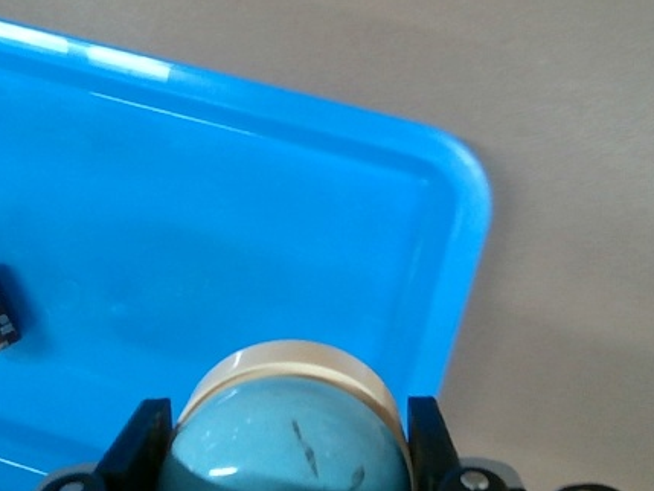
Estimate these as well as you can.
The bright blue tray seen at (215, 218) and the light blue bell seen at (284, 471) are 19.3 cm apart.
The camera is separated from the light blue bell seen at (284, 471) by 11.9 cm.
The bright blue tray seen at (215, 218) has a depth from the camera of 29.7 cm.
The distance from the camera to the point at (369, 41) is 27.3 cm.
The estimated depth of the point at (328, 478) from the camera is 12.0 cm.
